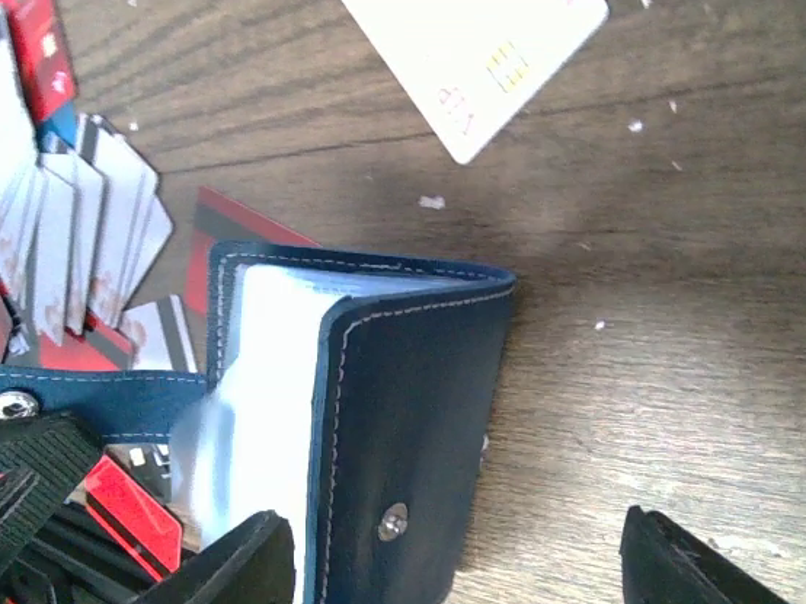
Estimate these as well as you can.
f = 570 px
**Were this image turned on its side clockwise, would the white VIP card at (469, 53) be shown below or above the red card at (45, 67)?
A) below B) above**
A

**Viewed from the camera, which direction does the white VIP card at (469, 53) move if it trades places with the red card at (45, 67): right or left?
A) right B) left**
B

**Suppose someone insists the red card at (45, 67) is not closer to the camera than the white VIP card at (469, 53). Are they right or wrong?
A) wrong B) right**
B

